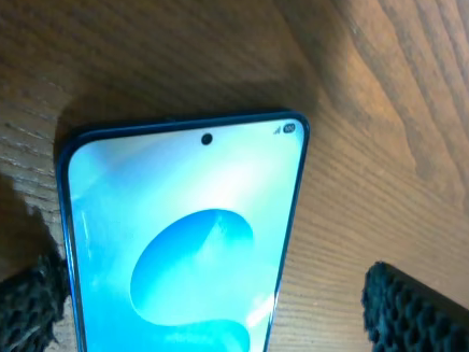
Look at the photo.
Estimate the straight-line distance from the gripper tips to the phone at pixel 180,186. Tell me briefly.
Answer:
Around 1.1 inches to the phone at pixel 180,186.
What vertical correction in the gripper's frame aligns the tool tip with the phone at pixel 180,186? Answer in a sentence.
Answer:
The gripper should go 0.9 inches up.
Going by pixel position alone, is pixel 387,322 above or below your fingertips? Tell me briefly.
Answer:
Pixel 387,322 appears below the fingertips in the photo.
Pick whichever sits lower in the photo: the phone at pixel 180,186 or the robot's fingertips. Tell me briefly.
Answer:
In the photo, the robot's fingertips appear lower than the phone at pixel 180,186.
